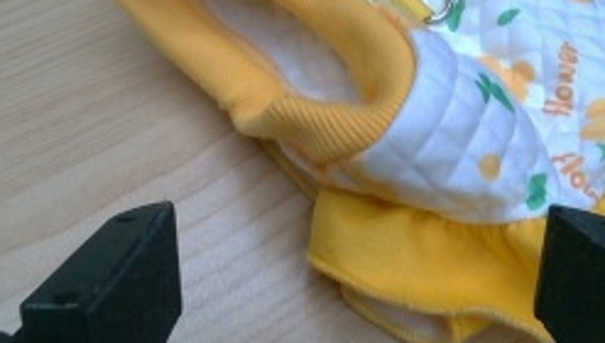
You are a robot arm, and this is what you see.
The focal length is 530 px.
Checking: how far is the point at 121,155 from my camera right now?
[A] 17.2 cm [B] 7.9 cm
A
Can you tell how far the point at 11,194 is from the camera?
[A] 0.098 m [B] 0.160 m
B
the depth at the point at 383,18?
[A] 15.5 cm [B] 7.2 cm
A
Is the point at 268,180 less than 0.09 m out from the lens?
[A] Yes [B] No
B
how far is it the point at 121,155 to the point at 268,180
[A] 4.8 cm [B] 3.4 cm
A
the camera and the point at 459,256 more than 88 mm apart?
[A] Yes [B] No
A
